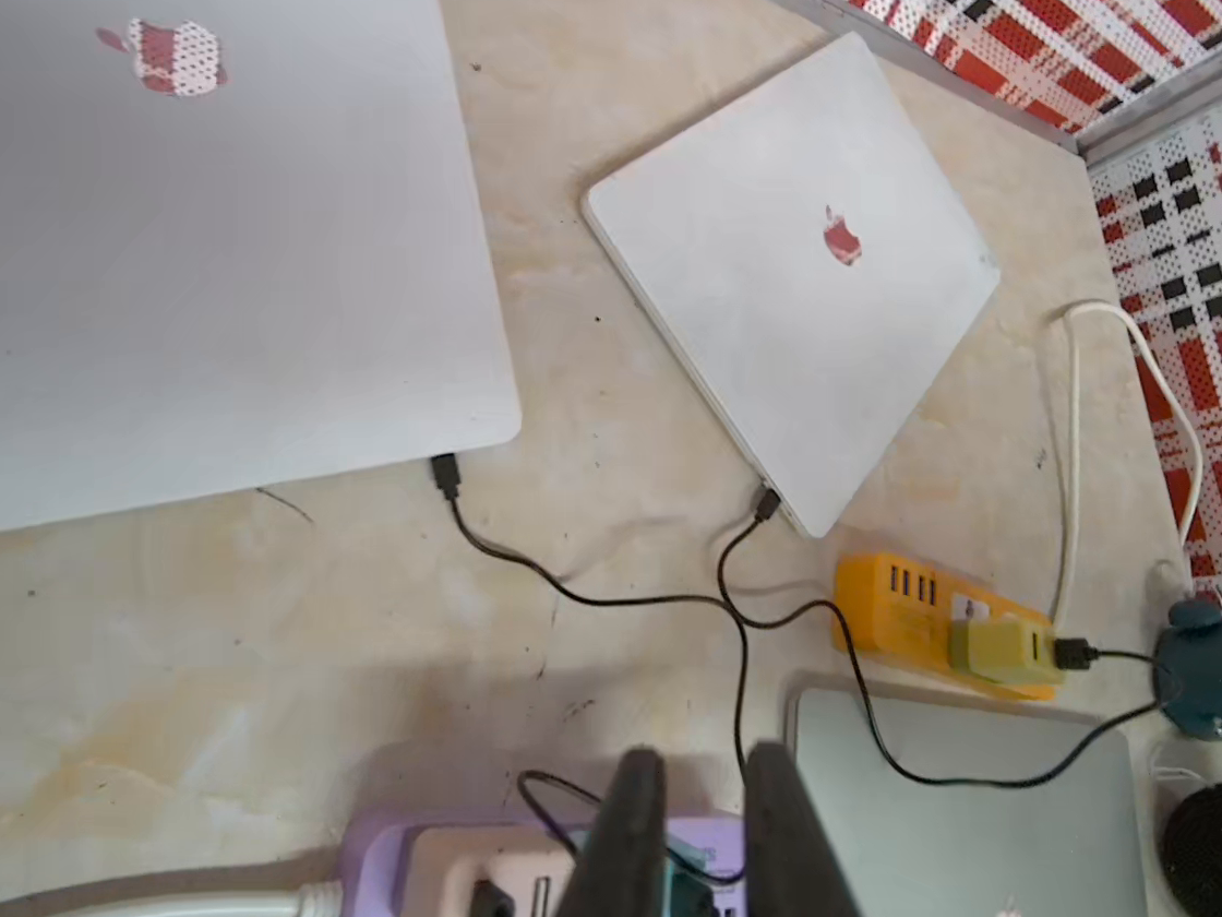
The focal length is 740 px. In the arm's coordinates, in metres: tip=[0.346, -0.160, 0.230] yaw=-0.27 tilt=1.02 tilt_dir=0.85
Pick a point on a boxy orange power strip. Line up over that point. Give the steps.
Boxy orange power strip: at (909, 606)
Going straight down, the gripper lands at: (340, 736)
Offset right in the image ≈ 0.268 m
Offset up in the image ≈ 0.055 m
Image right, in the arm's axes = (cos(yaw), sin(yaw)) = (cos(-0.27), sin(-0.27)) = (0.964, -0.267)
Image up, in the arm's axes = (-sin(yaw), cos(yaw)) = (0.267, 0.964)
Move = offset right × image right + offset up × image up = 0.268 × (0.964, -0.267) + 0.055 × (0.267, 0.964) = (0.273, -0.019) m
Target = tip + move = (0.346, -0.160) + (0.273, -0.019) = (0.619, -0.179) m
Length of the move = √(0.273² + (-0.019)²) = 0.274 m
Lined up already (within 0.02 m)? 0.274 ≥ 0.02, so no
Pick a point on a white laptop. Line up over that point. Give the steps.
White laptop: at (792, 242)
Going straight down, the gripper lands at: (340, 736)
Offset right in the image ≈ 0.206 m
Offset up in the image ≈ 0.251 m
Image right, in the arm's axes = (cos(yaw), sin(yaw)) = (cos(-0.27), sin(-0.27)) = (0.964, -0.267)
Image up, in the arm's axes = (-sin(yaw), cos(yaw)) = (0.267, 0.964)
Move = offset right × image right + offset up × image up = 0.206 × (0.964, -0.267) + 0.251 × (0.267, 0.964) = (0.266, 0.187) m
Target = tip + move = (0.346, -0.160) + (0.266, 0.187) = (0.612, 0.027) m
Length of the move = √(0.266² + 0.187²) = 0.325 m
Lined up already (within 0.02 m)? 0.325 ≥ 0.02, so no
